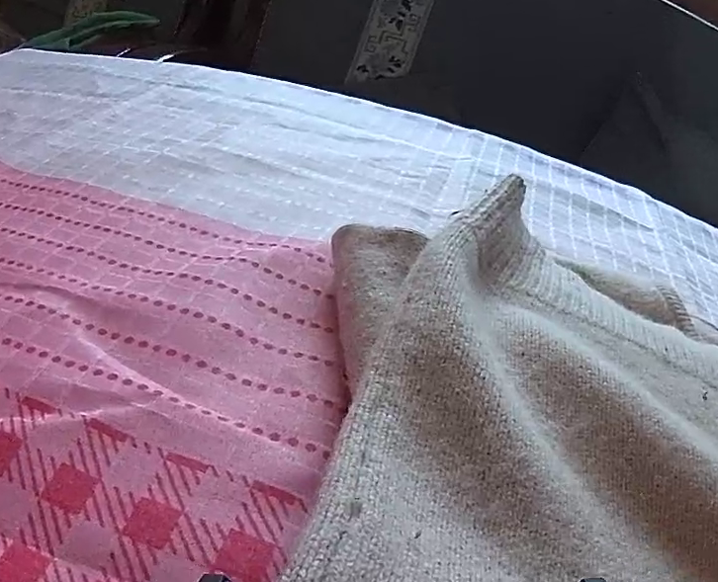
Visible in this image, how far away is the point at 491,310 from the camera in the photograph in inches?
7.78

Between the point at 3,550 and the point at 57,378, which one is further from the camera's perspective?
the point at 57,378

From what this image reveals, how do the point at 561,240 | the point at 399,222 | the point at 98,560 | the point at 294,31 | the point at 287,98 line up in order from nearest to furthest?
the point at 98,560
the point at 399,222
the point at 561,240
the point at 287,98
the point at 294,31

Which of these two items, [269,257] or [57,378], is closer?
[57,378]

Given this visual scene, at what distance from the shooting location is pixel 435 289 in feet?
0.607

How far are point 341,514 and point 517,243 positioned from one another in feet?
0.521

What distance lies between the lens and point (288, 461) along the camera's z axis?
0.544 ft

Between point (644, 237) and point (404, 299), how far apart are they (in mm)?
287

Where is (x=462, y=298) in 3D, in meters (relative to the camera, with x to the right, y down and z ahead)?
(0.032, 0.002, 0.187)

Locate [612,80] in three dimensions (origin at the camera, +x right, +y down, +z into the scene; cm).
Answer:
(49.7, -45.3, 112.0)

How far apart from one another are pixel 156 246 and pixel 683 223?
0.411 m

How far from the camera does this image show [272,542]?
0.142 meters

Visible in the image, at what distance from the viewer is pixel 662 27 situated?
1.061 meters

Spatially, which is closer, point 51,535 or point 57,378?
point 51,535

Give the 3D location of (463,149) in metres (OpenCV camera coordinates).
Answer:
(0.075, -0.108, 0.444)

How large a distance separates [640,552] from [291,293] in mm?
158

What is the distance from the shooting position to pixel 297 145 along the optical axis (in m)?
0.372

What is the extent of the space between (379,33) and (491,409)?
119.0cm

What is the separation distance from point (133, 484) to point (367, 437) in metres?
0.065

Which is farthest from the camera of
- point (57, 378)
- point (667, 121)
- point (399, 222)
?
point (667, 121)

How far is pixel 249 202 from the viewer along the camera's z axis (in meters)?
0.299

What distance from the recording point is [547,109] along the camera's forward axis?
1168 millimetres

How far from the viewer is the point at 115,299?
211mm
